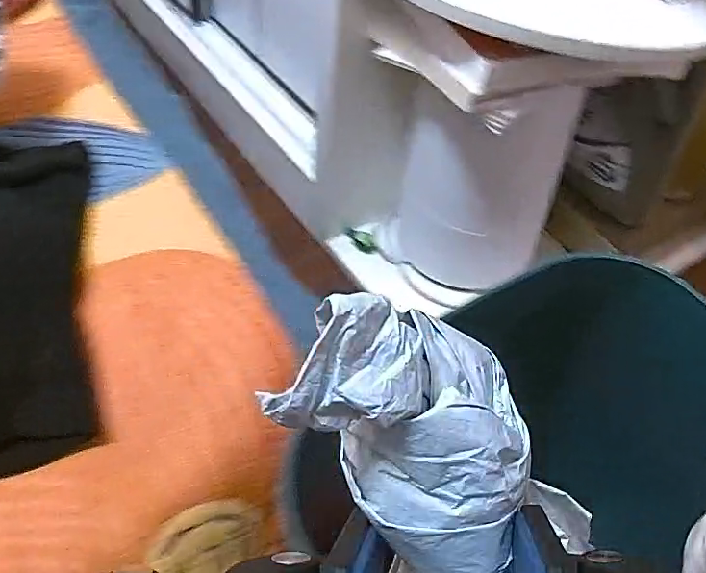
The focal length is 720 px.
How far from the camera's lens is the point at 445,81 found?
628 millimetres

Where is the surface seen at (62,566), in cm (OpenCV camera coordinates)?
(-13.6, 12.2, 29.0)

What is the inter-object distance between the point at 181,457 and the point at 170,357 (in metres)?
0.052

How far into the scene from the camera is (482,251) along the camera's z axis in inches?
33.06

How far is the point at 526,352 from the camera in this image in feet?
1.181

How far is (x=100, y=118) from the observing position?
46.4 cm

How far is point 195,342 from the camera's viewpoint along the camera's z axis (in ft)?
1.170

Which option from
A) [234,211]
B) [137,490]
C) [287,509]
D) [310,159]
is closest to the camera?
[287,509]

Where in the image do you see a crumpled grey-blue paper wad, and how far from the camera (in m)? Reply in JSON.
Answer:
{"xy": [426, 441], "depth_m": 0.119}

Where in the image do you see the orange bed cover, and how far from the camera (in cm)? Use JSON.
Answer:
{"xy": [4, 537], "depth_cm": 28.9}

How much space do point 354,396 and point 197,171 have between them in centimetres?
35.6

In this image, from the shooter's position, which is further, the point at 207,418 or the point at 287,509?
the point at 207,418

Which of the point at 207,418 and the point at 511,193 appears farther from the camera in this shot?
the point at 511,193

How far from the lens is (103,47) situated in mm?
520

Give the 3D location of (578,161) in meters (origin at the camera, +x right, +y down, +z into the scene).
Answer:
(0.278, -0.160, 0.861)

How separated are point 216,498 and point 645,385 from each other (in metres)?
0.230

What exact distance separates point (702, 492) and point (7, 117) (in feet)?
1.686

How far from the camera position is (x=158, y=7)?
119.1 cm

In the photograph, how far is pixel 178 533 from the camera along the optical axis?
0.315m
